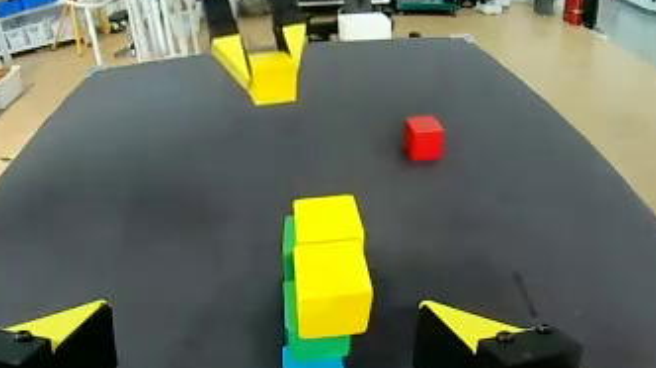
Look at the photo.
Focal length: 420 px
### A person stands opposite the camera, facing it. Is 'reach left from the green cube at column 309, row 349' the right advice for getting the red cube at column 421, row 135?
Yes.

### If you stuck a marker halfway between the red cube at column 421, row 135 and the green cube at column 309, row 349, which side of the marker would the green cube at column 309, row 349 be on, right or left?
Left.

